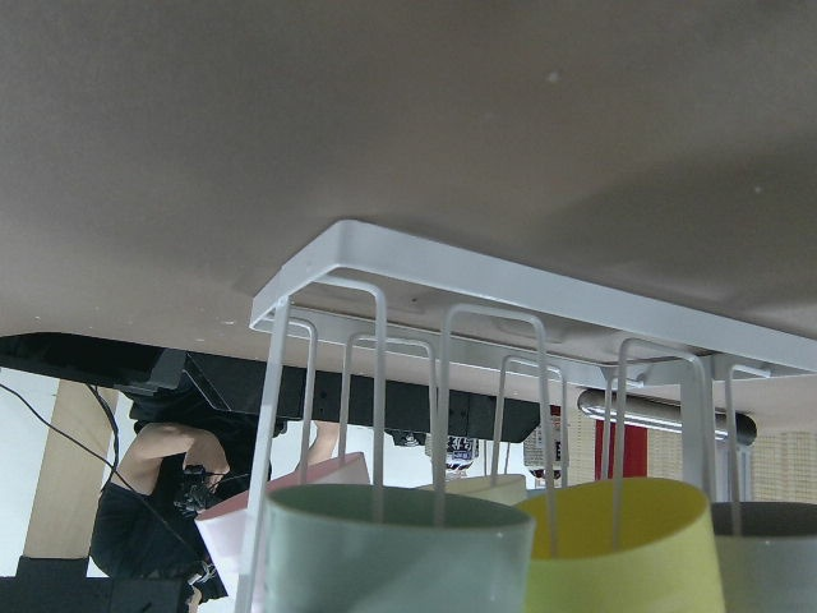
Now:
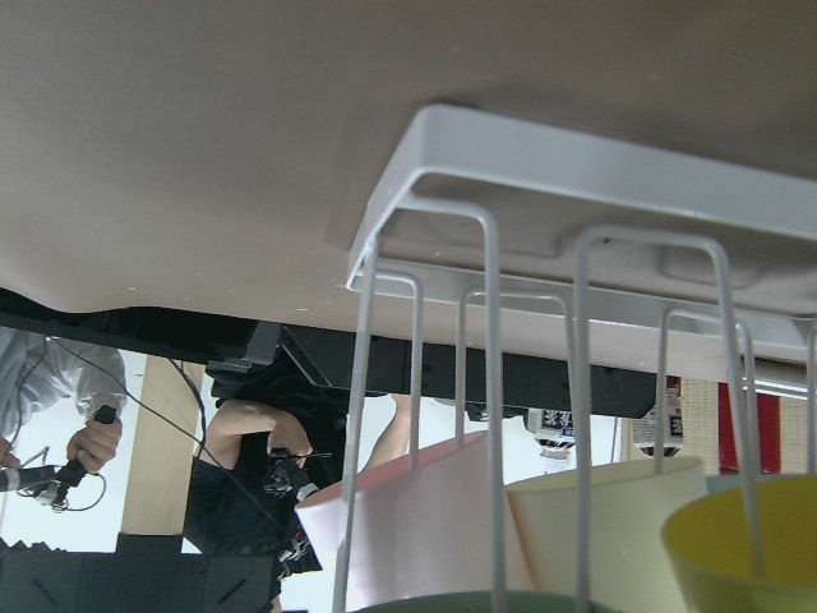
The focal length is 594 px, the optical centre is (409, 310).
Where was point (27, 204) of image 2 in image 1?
out of view
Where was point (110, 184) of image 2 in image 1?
[12, 242]
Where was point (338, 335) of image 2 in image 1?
[239, 362]
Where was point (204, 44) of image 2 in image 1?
[74, 172]
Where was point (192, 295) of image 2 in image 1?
[95, 324]
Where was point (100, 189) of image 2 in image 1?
[3, 245]
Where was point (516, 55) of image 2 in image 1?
[285, 194]
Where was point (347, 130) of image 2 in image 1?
[190, 223]
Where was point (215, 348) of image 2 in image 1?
[121, 372]
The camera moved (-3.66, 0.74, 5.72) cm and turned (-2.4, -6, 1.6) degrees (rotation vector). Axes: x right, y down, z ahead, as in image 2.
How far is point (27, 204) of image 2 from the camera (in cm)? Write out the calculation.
Match in image 1: out of view, so can't triangulate
Depth by eye: about 21.7 cm
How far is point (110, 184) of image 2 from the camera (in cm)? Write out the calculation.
Match in image 1: (12, 242)
Lens distortion: small
With the camera's turn undone = (12, 242) rotated by (2.4, 6, -1.6) degrees = (93, 231)
Disparity in y = 231 - 184 = 47 px
Pixels from centre = 231 - 310 = -79 px
Depth = (focal length * move down - pixels from centre * move ahead) / disparity = (594 * 0.74 - (-79) * 5.72) / 47 = (439.56 - (-451.88)) / 47 = 891.44 / 47 = 19.0 cm
